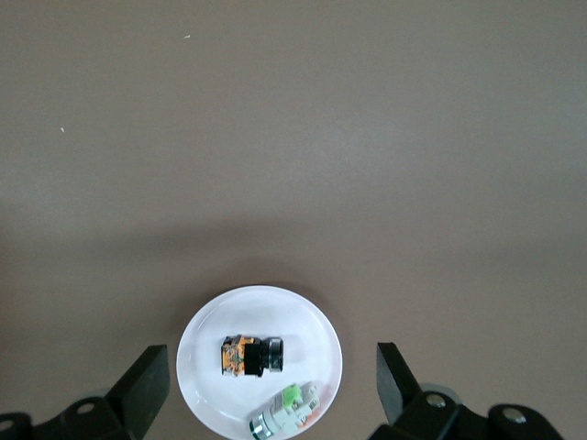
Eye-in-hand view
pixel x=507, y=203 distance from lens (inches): 16.0
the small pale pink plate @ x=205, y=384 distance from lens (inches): 16.1
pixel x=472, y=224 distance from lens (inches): 16.0
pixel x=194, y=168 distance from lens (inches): 15.3
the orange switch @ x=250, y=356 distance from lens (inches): 14.9
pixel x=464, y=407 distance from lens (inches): 4.2
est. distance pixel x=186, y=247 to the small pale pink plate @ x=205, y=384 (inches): 6.4
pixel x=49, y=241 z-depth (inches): 15.3
